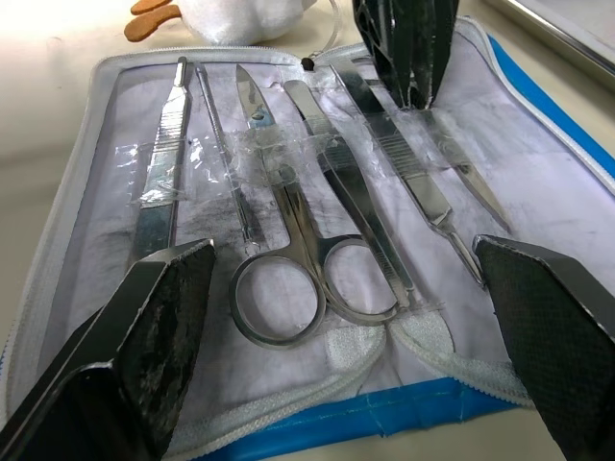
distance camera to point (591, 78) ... 165 millimetres
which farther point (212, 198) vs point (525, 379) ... point (212, 198)
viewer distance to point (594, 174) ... 116 millimetres
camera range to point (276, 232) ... 110 millimetres
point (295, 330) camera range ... 92 millimetres
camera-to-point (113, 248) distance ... 103 millimetres
